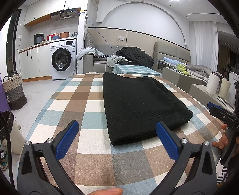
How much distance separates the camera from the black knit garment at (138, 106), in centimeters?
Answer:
27.0 cm or so.
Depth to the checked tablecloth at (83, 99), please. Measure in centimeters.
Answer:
30.3 cm or so.
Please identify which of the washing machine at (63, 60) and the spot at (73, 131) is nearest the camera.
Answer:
The spot at (73, 131) is closer.
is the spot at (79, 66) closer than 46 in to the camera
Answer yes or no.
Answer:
no
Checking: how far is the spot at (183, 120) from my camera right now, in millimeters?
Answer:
Roughly 203 mm from the viewpoint.
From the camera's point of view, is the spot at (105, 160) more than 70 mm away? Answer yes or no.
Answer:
yes
